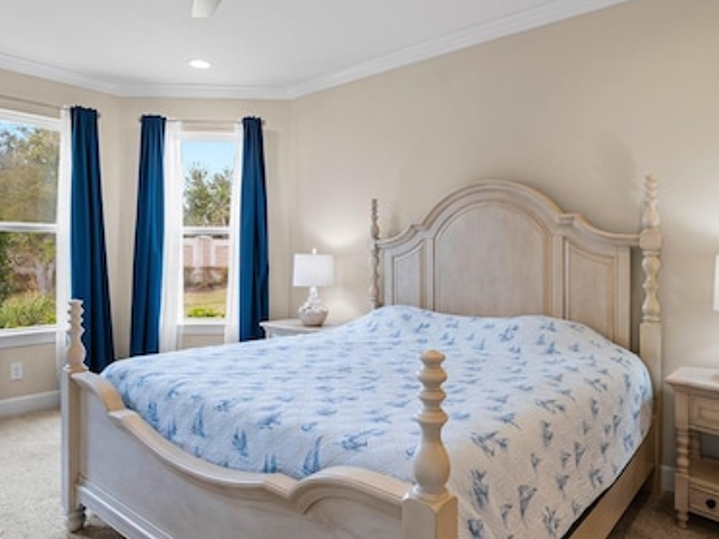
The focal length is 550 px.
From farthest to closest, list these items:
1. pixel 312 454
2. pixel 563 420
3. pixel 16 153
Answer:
pixel 16 153
pixel 563 420
pixel 312 454

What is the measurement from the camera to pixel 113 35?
367 centimetres

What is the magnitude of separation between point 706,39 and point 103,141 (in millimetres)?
4314

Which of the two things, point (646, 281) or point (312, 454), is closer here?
point (312, 454)

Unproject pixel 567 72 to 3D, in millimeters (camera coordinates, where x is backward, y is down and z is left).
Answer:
(-3220, -1134, -1198)

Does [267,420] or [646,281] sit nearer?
[267,420]

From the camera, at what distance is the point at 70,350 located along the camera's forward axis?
2.40m

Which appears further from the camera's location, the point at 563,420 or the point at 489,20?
the point at 489,20

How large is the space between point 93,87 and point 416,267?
3.07 meters

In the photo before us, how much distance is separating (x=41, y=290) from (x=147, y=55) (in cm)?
201

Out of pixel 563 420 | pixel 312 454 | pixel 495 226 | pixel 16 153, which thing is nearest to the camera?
pixel 312 454

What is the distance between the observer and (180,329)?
4754 mm

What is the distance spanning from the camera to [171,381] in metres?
2.12

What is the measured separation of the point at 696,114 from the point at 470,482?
7.85 ft

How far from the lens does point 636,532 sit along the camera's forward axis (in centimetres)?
238

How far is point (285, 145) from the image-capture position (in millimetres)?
4826

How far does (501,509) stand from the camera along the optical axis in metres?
1.39

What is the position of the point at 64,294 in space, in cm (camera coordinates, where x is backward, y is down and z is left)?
(-434, 20, 231)

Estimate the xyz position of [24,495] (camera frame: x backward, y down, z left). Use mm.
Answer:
(-2784, 1151, 1704)

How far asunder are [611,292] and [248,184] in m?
3.00

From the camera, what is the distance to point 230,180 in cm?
487

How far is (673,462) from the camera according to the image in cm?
277

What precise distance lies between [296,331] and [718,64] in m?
3.00
